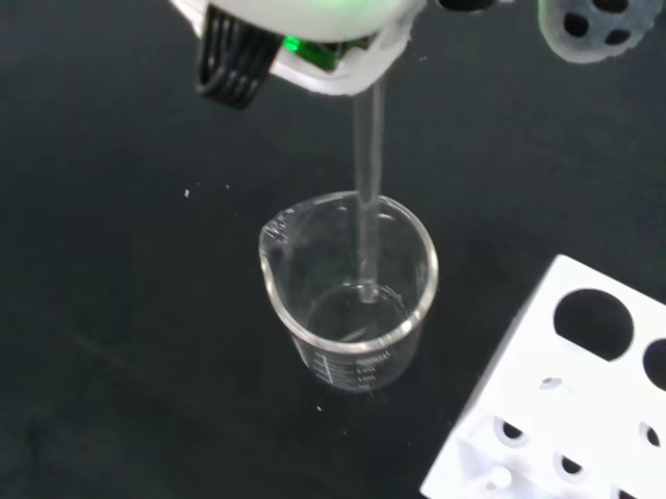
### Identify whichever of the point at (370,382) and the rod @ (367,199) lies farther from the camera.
The point at (370,382).

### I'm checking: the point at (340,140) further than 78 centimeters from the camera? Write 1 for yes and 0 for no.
0

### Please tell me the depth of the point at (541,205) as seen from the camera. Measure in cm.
About 35.6 centimeters.

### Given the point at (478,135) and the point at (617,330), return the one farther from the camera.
The point at (478,135).

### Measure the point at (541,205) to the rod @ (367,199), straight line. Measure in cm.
About 14.1 centimeters.

